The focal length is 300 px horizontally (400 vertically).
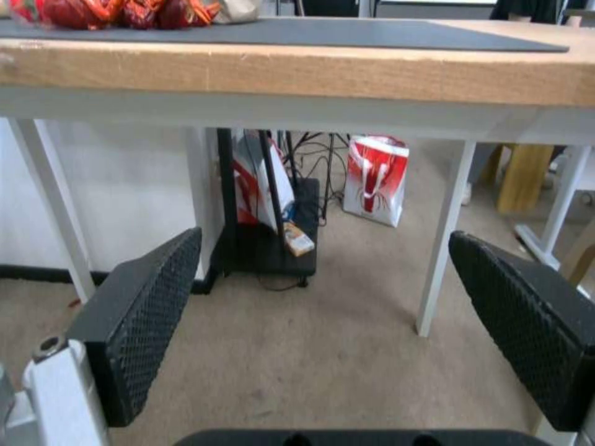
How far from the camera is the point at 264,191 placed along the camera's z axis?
1.15 m

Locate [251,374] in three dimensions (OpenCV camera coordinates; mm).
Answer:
(-141, 339, 914)

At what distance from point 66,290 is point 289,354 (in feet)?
2.95

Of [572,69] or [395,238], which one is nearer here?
[572,69]

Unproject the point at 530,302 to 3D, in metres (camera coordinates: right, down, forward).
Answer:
(0.062, 0.015, 0.080)

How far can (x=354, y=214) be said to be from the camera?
1.61 meters

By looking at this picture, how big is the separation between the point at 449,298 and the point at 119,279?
1267 millimetres

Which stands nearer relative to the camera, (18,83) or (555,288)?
(555,288)

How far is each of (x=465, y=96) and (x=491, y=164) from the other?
212.0 cm

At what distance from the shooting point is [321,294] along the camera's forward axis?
1.17 metres

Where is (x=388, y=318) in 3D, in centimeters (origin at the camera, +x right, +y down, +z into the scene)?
(32.9, 25.1, 109.0)

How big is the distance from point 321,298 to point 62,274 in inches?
40.23

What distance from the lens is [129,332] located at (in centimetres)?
7.0

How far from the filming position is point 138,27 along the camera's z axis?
30.4cm

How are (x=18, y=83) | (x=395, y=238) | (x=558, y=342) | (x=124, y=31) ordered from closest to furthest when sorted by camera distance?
(x=558, y=342), (x=18, y=83), (x=124, y=31), (x=395, y=238)

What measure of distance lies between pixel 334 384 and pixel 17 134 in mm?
1054

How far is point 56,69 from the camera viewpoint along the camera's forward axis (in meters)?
0.22

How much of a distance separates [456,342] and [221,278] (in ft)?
2.90

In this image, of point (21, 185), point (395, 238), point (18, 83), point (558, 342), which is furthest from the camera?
point (395, 238)

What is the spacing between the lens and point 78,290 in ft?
3.57

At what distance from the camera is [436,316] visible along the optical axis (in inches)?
43.15

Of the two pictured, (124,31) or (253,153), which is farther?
(253,153)

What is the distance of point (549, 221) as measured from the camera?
130.6 centimetres
